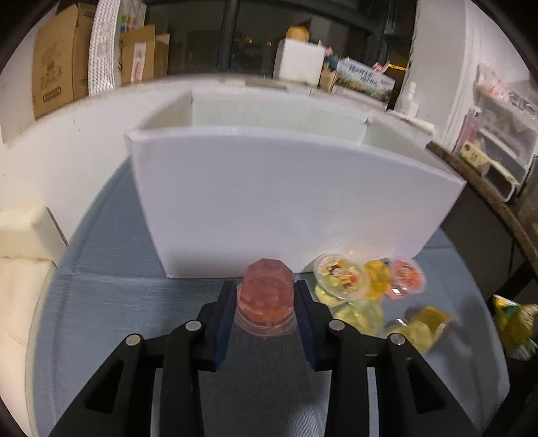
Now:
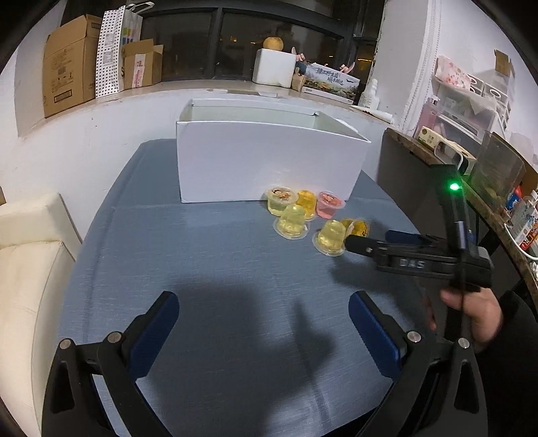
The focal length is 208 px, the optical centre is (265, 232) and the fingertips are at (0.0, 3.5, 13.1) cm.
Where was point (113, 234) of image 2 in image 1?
[68, 332]
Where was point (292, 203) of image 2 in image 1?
[363, 299]
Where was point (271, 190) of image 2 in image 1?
[325, 268]
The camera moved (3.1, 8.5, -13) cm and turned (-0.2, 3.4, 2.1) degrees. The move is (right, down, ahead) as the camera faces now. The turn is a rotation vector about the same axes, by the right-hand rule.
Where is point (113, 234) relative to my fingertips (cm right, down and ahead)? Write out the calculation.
In image 1: (68, 332)
Lens distortion: too large to triangulate
Estimated depth ≈ 21.8 cm
Right of the camera ≈ -19.8 cm
Down from the camera ≈ 0.2 cm
Offset = (right, down, depth) - fingertips = (-19.8, 0.2, 21.8) - (0.0, 3.5, 13.1) = (-19.8, -3.3, 8.7) cm
Would the fingertips close on that exact spot? no
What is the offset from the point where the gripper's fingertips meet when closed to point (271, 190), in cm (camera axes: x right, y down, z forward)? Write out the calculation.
In image 1: (325, 268)
Lens distortion: small
Corrected for the turn = (325, 268) rotated by (0.2, -3.4, -2.1) degrees = (313, 265)
Shift in y = 265 - 190 = 75 px
Pixels from centre = 265 - 232 = 33 px
Depth = (focal length × move down - pixels from centre × move ahead) / shift = (208 × 8.5 - 33 × (-13)) / 75 = (1768 - (-429)) / 75 = 2197 / 75 = 29.3 cm
Right of the camera = (x - centre x) × depth / focal length = (271 - 265) × 29.3 / 208 = 0.8 cm
Down from the camera = (y - centre y) × depth / focal length = (190 - 232) × 29.3 / 208 = -5.9 cm
Offset = (right, down, depth) - fingertips = (0.8, -5.9, 29.3) - (0.0, 3.5, 13.1) = (0.8, -9.4, 16.2) cm
Would the fingertips close on that exact spot? no
